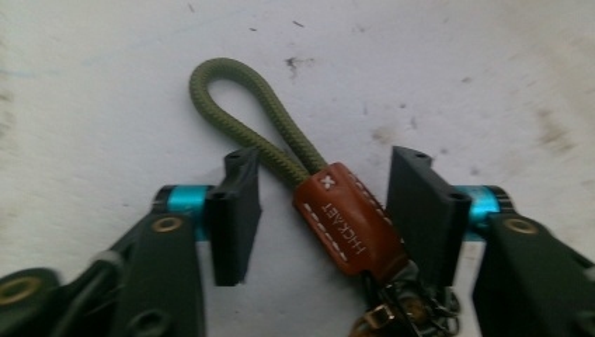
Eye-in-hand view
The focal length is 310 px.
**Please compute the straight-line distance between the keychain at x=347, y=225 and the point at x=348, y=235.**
0.3 centimetres

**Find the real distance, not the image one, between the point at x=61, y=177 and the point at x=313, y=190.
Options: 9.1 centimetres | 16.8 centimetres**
9.1 centimetres

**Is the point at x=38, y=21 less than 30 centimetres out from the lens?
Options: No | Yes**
Yes

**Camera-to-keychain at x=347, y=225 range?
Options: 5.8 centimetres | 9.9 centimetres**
9.9 centimetres

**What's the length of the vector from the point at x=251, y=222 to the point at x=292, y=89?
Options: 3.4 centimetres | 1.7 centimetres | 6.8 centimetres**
6.8 centimetres

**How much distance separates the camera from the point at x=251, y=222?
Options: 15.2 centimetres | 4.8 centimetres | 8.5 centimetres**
8.5 centimetres

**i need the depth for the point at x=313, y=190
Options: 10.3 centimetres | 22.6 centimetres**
10.3 centimetres

